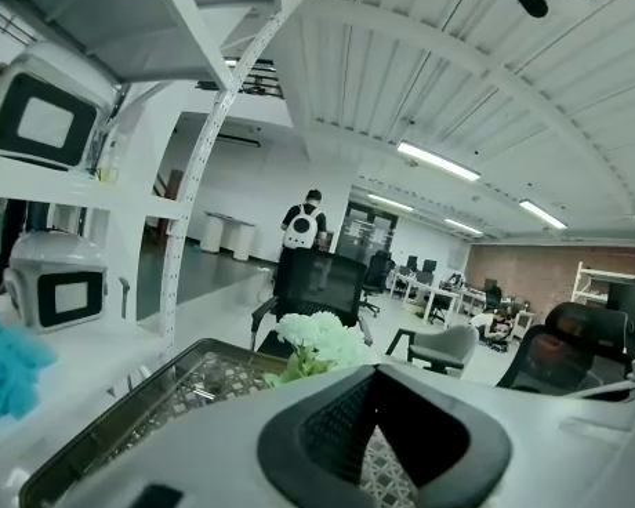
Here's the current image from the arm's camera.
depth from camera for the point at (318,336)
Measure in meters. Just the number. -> 0.25
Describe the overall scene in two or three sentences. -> This is a wide-angle view of a large, bright indoor workspace with a white ceiling, strip lights and office furniture. White shelving stands on the left, and a pale surface with a dark gripper-like part fills the foreground. In the background, a person stands facing away and another is low down near the desks.
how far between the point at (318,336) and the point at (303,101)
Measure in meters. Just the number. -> 3.01
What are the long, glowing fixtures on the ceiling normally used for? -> Lighting the room
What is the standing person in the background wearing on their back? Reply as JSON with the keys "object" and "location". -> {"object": "white backpack", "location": "on the standing person's back"}
